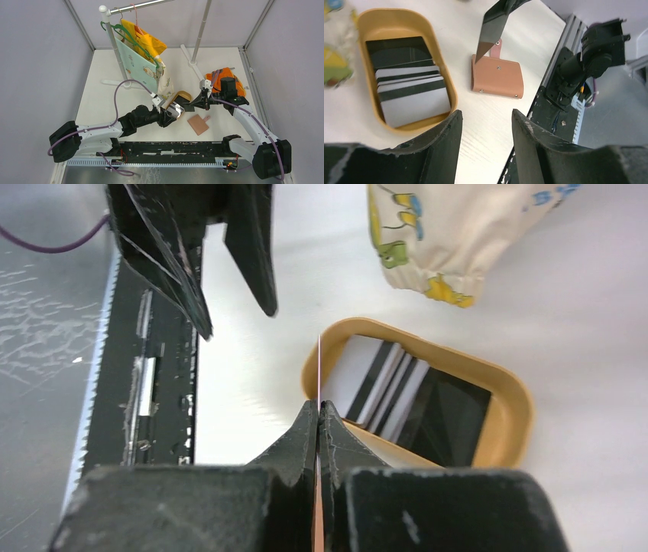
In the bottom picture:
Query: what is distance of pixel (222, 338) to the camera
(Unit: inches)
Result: Its depth is about 14.8 in.
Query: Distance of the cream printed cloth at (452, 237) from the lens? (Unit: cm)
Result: It's 18.2 cm away.
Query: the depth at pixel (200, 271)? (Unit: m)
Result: Roughly 0.422 m from the viewpoint.
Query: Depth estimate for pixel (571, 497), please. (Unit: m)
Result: Looks like 0.267 m.
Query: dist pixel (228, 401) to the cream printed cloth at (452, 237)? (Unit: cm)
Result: It's about 25.7 cm.
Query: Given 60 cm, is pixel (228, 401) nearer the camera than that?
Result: yes
